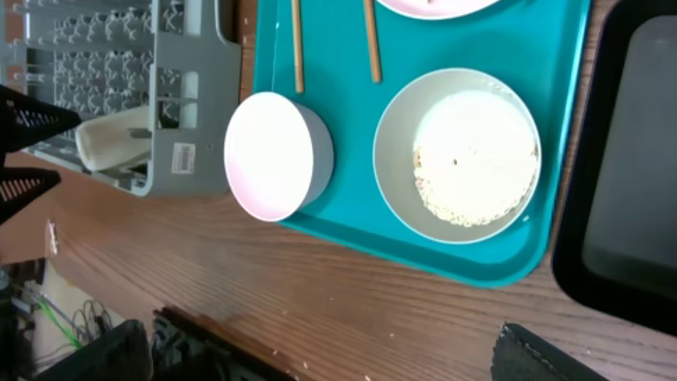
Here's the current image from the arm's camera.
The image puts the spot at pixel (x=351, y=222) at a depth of 425 millimeters.
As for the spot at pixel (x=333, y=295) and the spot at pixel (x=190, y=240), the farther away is the spot at pixel (x=190, y=240).
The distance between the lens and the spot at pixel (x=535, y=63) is 317 millimeters.
